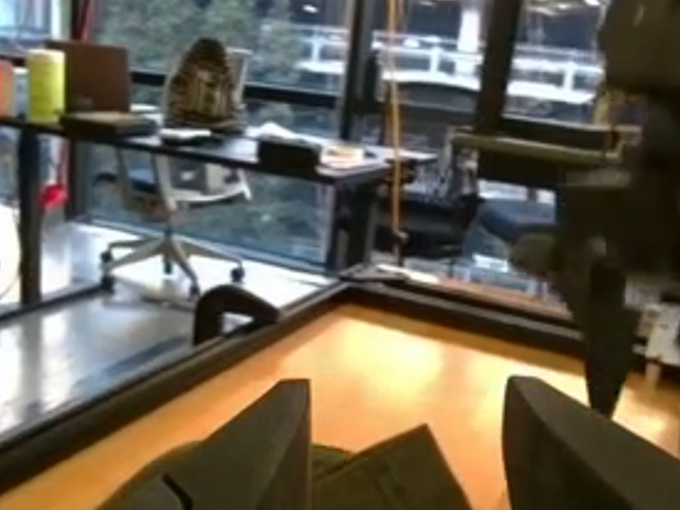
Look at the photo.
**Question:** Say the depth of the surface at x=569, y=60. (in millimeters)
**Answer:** 3359mm

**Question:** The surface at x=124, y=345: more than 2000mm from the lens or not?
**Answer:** yes

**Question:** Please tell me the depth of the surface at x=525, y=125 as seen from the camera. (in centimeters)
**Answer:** 129.4cm

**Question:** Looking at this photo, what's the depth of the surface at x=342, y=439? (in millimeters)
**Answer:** 547mm

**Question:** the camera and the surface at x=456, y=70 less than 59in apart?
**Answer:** no

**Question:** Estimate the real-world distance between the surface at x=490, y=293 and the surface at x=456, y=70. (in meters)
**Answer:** 2.835m

